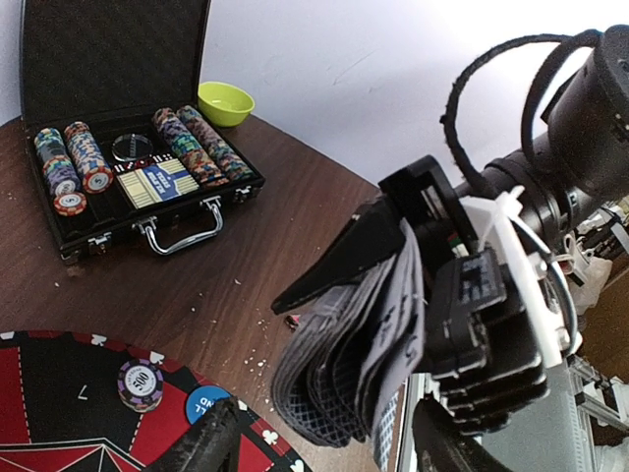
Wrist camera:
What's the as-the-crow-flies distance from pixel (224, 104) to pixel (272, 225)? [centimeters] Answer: 29.8 cm
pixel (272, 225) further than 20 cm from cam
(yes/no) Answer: yes
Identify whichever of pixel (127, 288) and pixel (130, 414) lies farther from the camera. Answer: pixel (127, 288)
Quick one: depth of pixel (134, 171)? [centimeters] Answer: 36.5 cm
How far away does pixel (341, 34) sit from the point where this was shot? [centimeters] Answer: 55.9 cm
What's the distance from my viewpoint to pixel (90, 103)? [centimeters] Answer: 36.1 cm
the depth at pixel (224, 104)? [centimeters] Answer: 58.5 cm
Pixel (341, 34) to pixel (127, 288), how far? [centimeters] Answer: 57.7 cm
